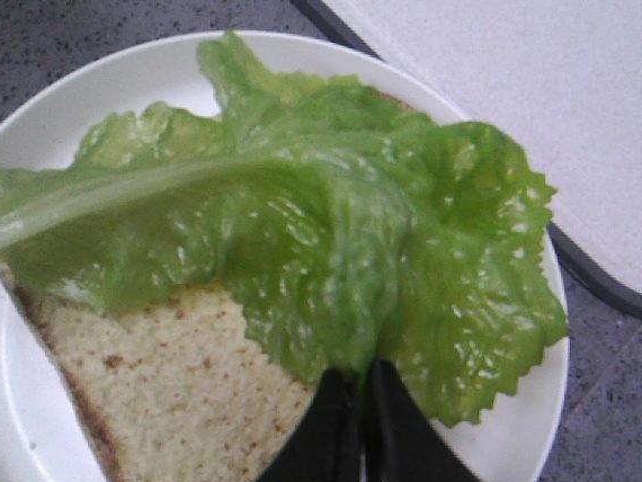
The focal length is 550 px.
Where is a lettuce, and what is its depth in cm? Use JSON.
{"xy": [369, 230], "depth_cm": 12.8}
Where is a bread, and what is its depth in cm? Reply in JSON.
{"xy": [187, 410], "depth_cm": 14.6}
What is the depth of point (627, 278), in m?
0.207
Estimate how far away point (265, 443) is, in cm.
14.6
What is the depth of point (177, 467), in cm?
14.1
